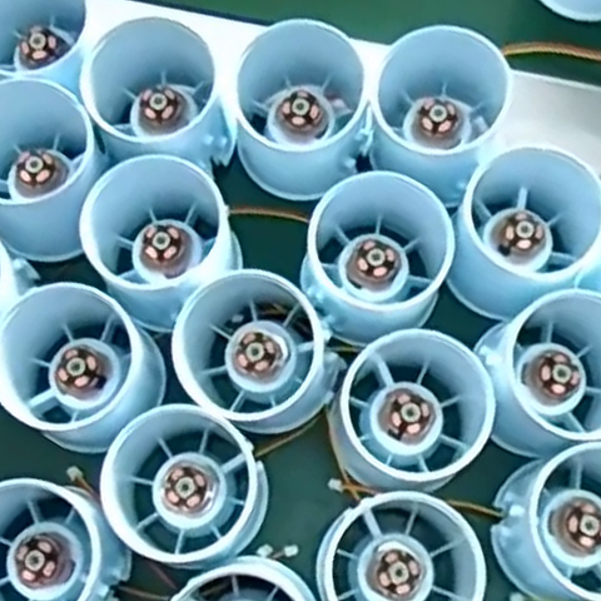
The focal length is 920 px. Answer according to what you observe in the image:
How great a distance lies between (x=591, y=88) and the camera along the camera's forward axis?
1.336 ft

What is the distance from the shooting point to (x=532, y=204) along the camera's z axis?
0.37m

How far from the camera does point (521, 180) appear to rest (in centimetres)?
36.6

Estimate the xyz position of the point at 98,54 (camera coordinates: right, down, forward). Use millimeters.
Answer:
(-76, -92, 347)

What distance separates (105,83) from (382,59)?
4.23 inches

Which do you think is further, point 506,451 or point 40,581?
point 506,451

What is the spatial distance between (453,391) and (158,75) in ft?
0.57

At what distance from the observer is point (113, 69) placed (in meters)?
0.36

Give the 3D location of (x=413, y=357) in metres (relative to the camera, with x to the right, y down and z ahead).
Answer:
(0.044, 0.022, 0.352)

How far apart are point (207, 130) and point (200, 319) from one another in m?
0.08

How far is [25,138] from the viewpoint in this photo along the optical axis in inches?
14.56

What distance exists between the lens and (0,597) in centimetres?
33.5

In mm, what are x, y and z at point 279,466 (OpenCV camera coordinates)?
(-8, 64, 354)

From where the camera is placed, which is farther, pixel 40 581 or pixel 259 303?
pixel 259 303

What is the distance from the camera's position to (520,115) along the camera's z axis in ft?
1.36

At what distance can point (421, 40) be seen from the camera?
0.35m

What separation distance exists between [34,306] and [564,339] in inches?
7.84

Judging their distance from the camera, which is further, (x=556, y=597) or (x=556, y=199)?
(x=556, y=199)

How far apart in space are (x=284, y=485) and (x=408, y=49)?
0.17 metres

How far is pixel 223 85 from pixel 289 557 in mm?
178

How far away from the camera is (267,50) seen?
372 millimetres
